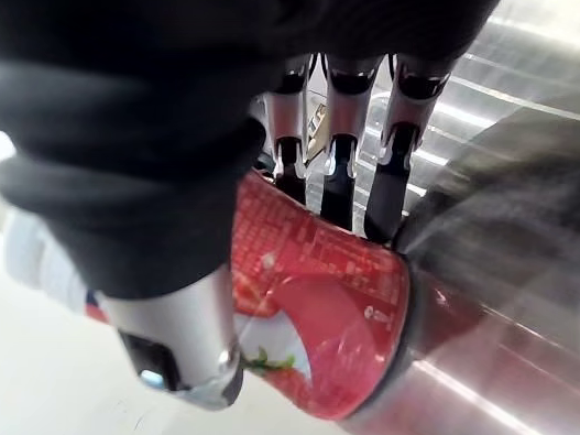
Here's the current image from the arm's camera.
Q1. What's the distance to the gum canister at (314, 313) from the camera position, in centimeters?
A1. 10.2 centimeters

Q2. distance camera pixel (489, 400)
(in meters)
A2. 0.127 meters

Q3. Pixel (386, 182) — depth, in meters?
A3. 0.142 meters

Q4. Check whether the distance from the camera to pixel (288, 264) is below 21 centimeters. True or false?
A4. true

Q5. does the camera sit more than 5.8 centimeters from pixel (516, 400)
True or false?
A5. true

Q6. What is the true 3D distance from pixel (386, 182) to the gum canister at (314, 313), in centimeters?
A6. 6.9 centimeters

